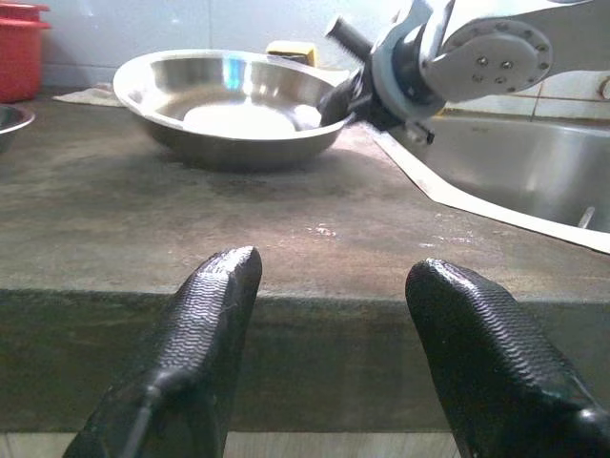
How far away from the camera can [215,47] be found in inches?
23.92

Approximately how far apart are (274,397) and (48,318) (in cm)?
9.1

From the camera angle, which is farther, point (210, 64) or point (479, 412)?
point (210, 64)

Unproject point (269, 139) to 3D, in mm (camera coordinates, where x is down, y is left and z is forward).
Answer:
(-54, 25, 237)

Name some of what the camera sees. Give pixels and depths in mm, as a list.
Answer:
- plate (239, 100): 346 mm

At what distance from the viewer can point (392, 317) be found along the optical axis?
14.5 centimetres

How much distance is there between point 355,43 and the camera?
0.25 metres

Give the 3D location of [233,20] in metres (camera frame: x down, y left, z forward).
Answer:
(-0.320, 0.118, 0.594)

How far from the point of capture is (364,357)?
15.2 cm

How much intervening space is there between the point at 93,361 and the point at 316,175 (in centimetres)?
18.3

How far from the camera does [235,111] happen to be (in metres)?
0.34

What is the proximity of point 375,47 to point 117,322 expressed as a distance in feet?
0.69

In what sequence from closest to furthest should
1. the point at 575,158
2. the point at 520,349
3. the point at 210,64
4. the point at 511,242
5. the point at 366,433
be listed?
the point at 520,349 → the point at 366,433 → the point at 511,242 → the point at 210,64 → the point at 575,158

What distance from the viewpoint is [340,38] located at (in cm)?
24.9

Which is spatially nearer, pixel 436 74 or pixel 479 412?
pixel 479 412

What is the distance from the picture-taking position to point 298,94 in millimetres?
340

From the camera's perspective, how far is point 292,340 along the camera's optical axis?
147 millimetres

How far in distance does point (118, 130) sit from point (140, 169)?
0.405ft
